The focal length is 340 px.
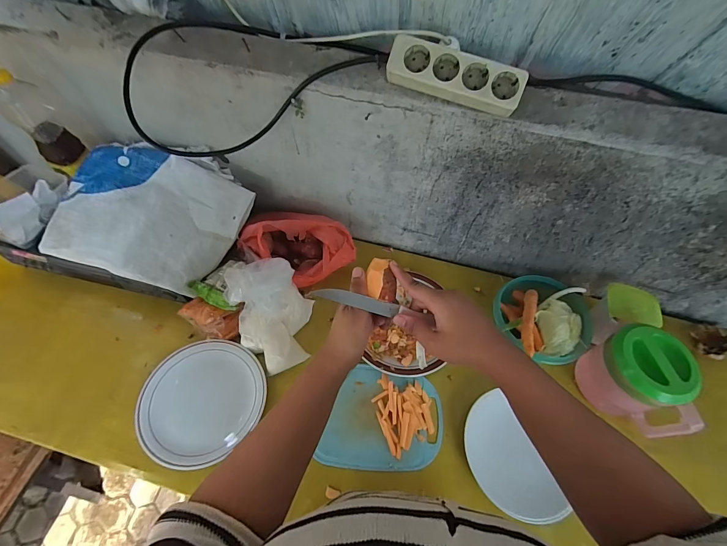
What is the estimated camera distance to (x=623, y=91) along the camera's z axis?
576 millimetres

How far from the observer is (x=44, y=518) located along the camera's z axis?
3.782ft

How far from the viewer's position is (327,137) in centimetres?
65.4

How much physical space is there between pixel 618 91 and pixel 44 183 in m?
1.15

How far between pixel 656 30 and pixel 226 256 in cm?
78.9

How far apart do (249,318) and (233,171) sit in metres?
0.35

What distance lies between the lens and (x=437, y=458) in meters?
0.62

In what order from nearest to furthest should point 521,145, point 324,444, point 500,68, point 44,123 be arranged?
point 500,68 → point 521,145 → point 324,444 → point 44,123

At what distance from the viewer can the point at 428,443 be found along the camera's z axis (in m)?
0.63

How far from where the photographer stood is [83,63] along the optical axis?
64.7cm

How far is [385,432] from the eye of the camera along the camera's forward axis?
63.3 centimetres

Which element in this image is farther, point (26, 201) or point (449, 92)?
point (26, 201)

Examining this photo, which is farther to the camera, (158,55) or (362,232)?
(362,232)

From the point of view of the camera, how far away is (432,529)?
0.801 ft

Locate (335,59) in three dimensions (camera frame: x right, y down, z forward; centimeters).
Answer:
(-4.6, -34.3, 55.4)

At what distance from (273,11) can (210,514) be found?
28.21 inches

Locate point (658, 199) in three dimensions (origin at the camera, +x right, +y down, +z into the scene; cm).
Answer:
(49.7, -12.4, 58.1)

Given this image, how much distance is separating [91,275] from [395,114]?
68.7 centimetres

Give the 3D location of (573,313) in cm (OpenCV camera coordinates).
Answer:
(42.1, 8.0, 69.2)

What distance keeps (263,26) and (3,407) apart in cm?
83.5

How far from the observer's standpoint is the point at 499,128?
0.55 m

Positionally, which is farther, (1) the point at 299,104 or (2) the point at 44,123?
(2) the point at 44,123

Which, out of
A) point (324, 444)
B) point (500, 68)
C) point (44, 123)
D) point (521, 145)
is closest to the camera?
point (500, 68)
